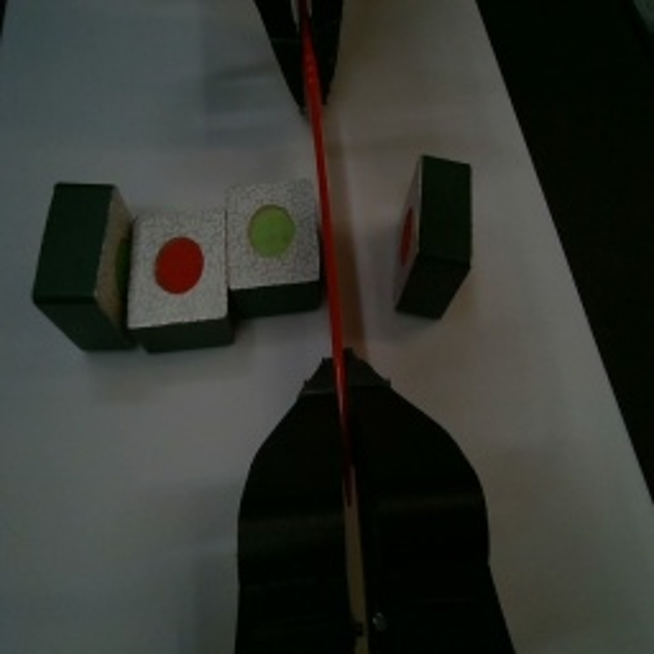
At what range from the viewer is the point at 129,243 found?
141 mm

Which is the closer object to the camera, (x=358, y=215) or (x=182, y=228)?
(x=182, y=228)

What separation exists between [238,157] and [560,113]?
0.153 metres

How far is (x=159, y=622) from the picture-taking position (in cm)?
12.6

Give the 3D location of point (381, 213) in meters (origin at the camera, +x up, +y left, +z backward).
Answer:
(0.037, -0.023, -0.168)

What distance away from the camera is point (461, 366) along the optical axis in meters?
0.152

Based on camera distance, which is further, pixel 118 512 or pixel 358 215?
pixel 358 215

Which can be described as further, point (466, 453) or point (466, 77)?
point (466, 77)

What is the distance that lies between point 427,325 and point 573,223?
0.255 feet

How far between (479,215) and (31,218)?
188mm

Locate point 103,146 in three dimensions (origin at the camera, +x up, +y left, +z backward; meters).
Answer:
(0.060, 0.099, -0.172)

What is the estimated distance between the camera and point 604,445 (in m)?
0.146

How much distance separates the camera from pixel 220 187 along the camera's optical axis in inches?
6.65

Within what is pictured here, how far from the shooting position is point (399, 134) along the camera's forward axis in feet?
0.589

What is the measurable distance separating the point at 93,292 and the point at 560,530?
0.549 feet

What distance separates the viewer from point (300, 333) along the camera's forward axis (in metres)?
0.153

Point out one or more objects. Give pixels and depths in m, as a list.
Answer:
- white cutting board (154, 486): 0.137 m

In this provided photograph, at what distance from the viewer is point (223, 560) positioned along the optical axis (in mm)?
132
